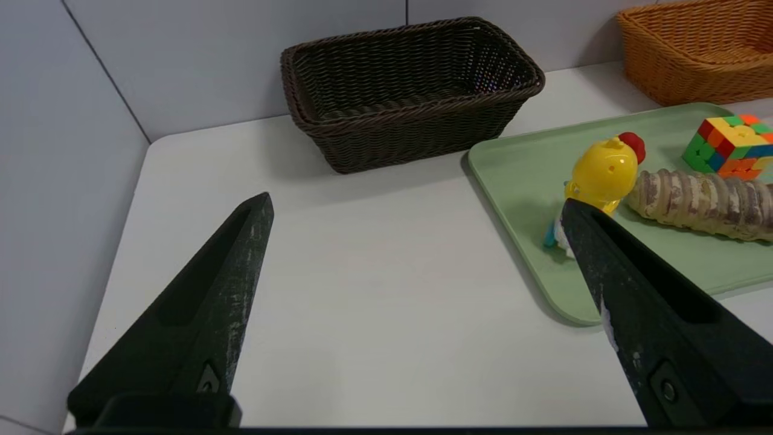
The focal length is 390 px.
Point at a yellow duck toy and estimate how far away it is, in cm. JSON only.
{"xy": [605, 173], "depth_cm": 32.2}
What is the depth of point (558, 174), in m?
0.474
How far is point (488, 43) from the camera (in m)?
0.533
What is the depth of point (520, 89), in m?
0.435
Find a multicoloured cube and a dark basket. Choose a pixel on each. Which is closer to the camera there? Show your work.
Multicoloured cube: at (728, 150), depth ≈ 41.9 cm
Dark basket: at (403, 92), depth ≈ 58.7 cm
Compare the depths: 41.9 < 58.7
Answer: multicoloured cube
